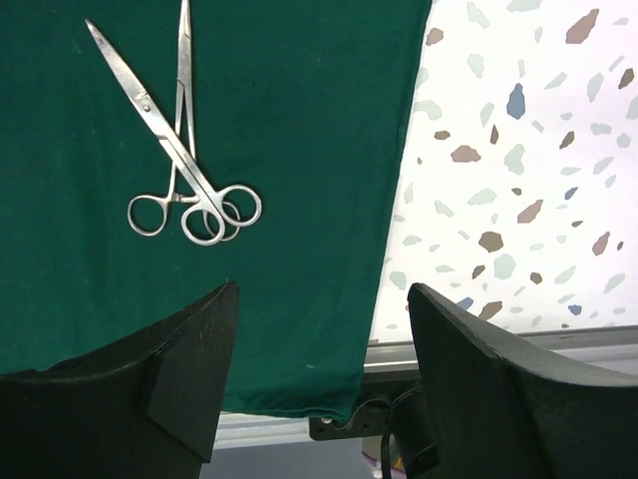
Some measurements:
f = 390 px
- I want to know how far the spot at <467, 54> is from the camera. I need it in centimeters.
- The spot at <467, 54> sits about 23.2 cm away.
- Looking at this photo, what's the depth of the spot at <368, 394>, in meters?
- It's 0.339 m away.
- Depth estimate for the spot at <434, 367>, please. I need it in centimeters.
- The camera is 11.6 cm from the spot at <434, 367>.
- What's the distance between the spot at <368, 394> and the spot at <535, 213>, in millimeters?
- approx 200 mm
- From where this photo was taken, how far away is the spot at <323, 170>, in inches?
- Around 9.9 in.
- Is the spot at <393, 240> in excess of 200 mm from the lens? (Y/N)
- Y
